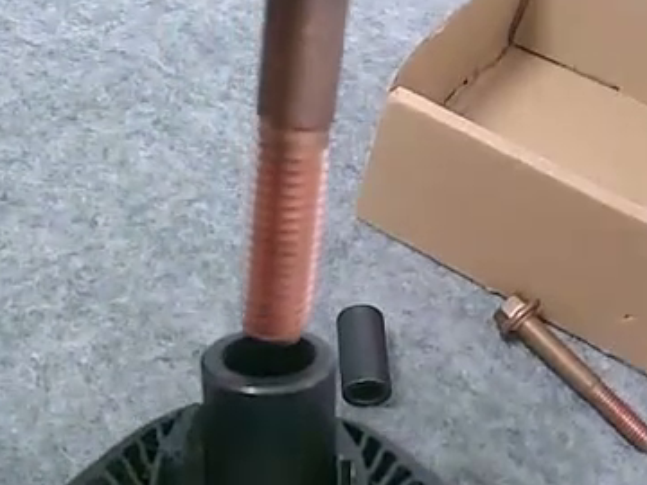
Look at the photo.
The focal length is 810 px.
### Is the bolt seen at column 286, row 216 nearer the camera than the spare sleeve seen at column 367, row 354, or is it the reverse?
bolt

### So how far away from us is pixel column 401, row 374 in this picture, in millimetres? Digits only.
302

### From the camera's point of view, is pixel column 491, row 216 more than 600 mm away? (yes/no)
no

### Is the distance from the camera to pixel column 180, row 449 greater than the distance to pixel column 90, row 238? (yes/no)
no

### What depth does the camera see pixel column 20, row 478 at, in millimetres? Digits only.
250

